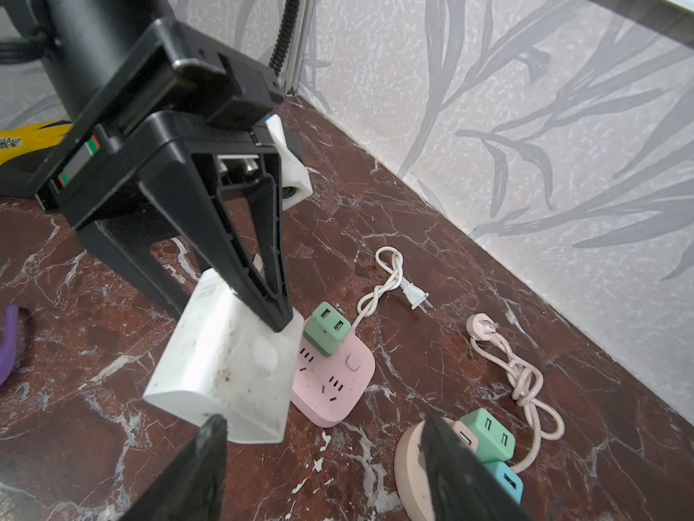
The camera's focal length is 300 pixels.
### Which way in the image should the white plug seen at [481, 328] be dragged so it ends up nearer the pink power strip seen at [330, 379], right or left?
1: right 2: left
2

### If you subtract the horizontal image position of the pink power strip from that of the white plug seen at [481, 328], measured from the left edge, is the result positive?
1: no 2: yes
2

